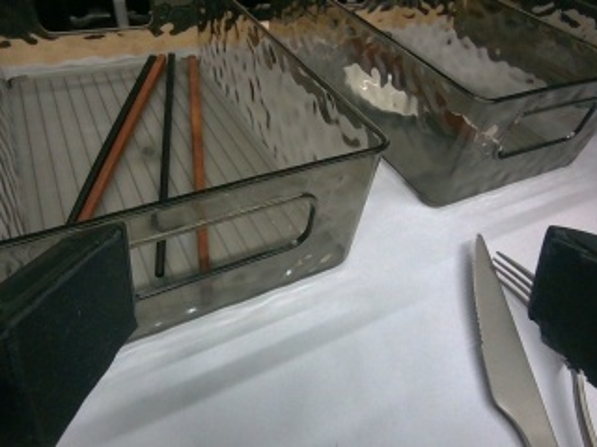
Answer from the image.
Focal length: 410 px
Query: Give an estimate of the distance between the fork at (517,274) and the knife at (504,354). I need it in centimeters. No need to be exact.
Result: Approx. 6 centimetres.
Query: Of the fork at (517,274) and the knife at (504,354), which one is farther from the camera?
Result: The fork.
Query: What distance is the point at (301,416) from the camera at, in centimeters? No need to be exact.
Result: Approx. 16 centimetres.
Query: Along the viewing direction, how far away is the point at (472,213), in centimeters? No need to be exact.
Result: Approx. 26 centimetres.
